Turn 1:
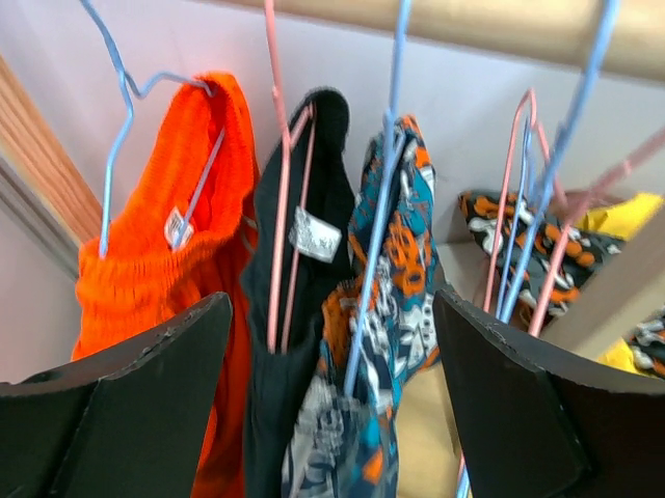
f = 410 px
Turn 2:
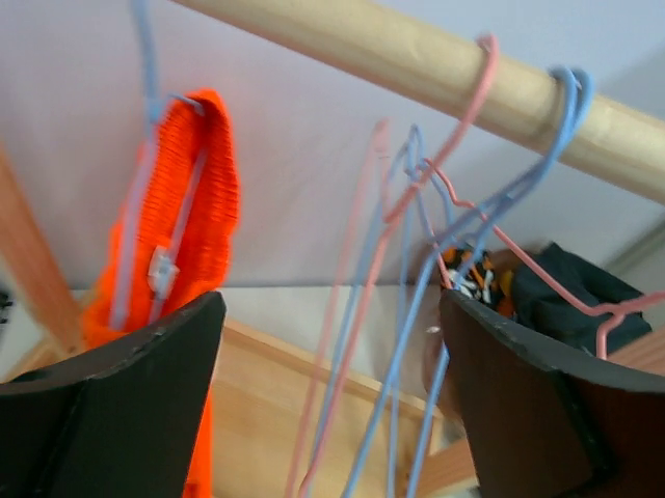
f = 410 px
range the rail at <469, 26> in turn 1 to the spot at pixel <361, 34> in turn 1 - 33.9 cm
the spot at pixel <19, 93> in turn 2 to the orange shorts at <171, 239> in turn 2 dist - 24.6 cm
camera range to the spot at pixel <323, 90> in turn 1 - 36.5 cm
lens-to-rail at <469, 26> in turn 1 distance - 15.4 cm
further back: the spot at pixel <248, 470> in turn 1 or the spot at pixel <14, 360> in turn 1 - the spot at pixel <14, 360> in turn 1
